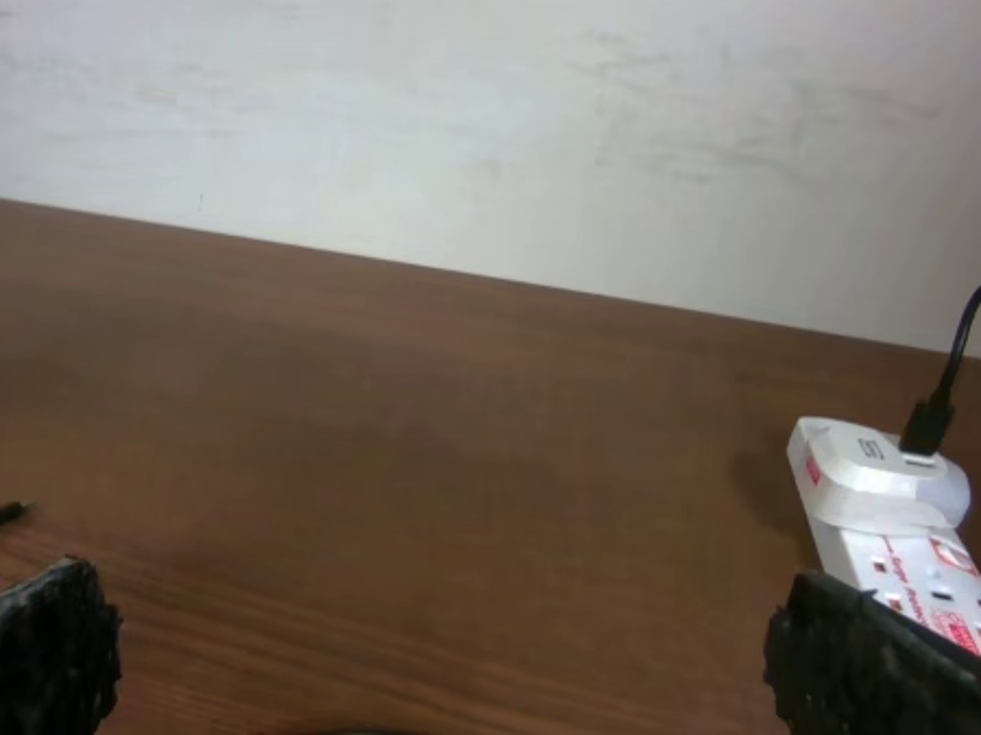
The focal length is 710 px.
The white adapter at pixel (883, 498) is located 12 inches from the end effector's fingertips.
